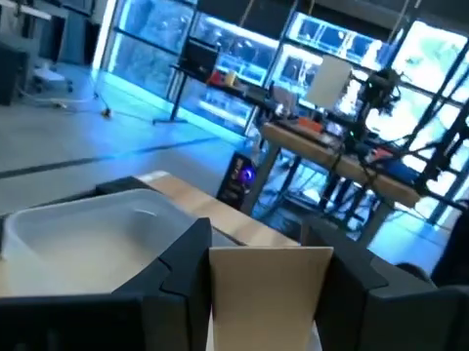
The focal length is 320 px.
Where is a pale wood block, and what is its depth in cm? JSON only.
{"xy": [268, 298], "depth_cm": 8.2}
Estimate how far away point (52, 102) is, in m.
3.305
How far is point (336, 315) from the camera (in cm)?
7.5
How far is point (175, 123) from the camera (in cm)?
446.5
